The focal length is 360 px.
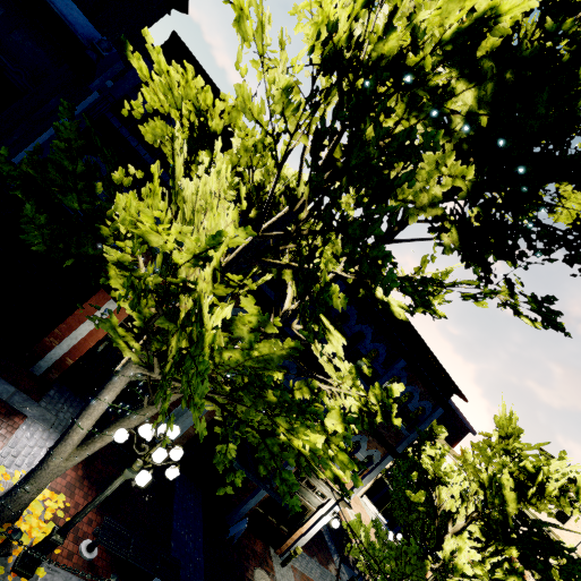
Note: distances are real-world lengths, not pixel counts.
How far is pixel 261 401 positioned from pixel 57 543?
460cm

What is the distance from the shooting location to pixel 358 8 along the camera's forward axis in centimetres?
397

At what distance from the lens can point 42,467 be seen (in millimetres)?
6962

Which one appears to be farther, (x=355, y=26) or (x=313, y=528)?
(x=313, y=528)

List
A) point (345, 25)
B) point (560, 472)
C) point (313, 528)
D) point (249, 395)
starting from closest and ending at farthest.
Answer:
point (345, 25), point (249, 395), point (560, 472), point (313, 528)

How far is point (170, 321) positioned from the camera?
5955mm

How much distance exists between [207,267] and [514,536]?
1196cm

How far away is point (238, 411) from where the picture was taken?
20.3 ft

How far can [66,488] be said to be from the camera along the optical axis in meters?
8.74

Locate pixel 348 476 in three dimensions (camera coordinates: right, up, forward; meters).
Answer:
(0.94, -3.00, 5.74)

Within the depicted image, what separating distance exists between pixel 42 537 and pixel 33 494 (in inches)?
45.2

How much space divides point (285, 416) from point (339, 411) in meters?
0.86

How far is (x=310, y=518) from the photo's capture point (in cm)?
1410

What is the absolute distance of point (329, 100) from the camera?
535cm

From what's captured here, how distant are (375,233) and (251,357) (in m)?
3.43

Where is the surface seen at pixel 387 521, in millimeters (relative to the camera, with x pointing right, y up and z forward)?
(9897, -23381, 35738)

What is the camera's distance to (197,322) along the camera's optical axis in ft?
15.3

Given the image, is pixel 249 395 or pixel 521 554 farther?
pixel 521 554

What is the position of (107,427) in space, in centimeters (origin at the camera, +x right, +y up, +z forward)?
(-366, -276, 735)

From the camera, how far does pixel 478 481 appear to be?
10642 millimetres

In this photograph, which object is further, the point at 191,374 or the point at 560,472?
the point at 560,472

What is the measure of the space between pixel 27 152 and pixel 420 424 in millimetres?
14743

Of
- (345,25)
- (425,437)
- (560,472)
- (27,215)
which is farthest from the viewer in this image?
(425,437)
